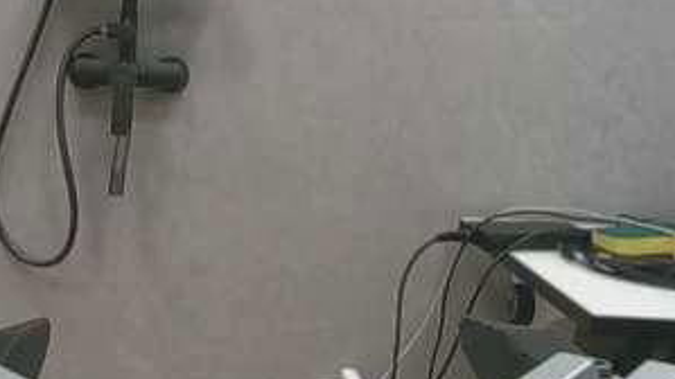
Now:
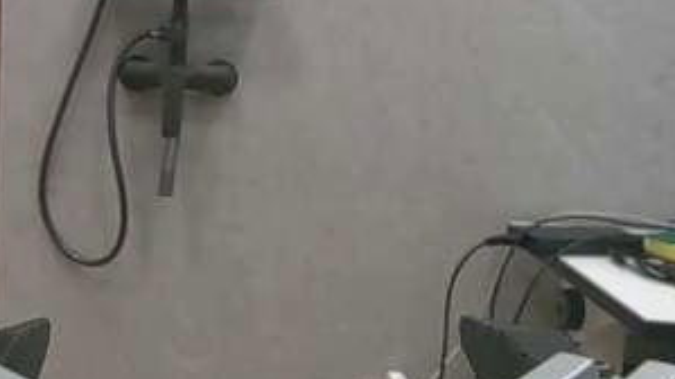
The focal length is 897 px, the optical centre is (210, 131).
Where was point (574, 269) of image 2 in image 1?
[524, 264]
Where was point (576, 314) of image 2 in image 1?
[526, 309]
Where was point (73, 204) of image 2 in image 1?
[21, 203]
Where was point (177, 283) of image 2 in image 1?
[128, 283]
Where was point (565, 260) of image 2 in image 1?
[515, 255]
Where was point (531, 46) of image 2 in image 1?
[481, 42]
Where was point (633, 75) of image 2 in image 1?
[581, 71]
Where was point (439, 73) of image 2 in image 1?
[390, 69]
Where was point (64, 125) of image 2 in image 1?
[12, 123]
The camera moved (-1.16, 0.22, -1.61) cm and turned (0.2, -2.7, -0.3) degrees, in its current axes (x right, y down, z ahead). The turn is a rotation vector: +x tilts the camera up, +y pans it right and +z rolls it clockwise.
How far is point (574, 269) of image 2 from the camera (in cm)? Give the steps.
Match in image 1: (524, 264)
Lens distortion: small
Corrected for the turn = (524, 264) rotated by (-0.2, 2.7, 0.3) degrees = (572, 271)
Parallax in x = 572 - 574 = -2 px, too small to triangulate
Estimated depth: about 120.2 cm
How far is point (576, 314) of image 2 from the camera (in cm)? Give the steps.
Match in image 1: (526, 309)
Lens distortion: small
Corrected for the turn = (526, 309) rotated by (-0.2, 2.7, 0.3) degrees = (574, 317)
Parallax in y = 317 - 314 = 3 px, too small to triangulate
Estimated depth: about 127.5 cm
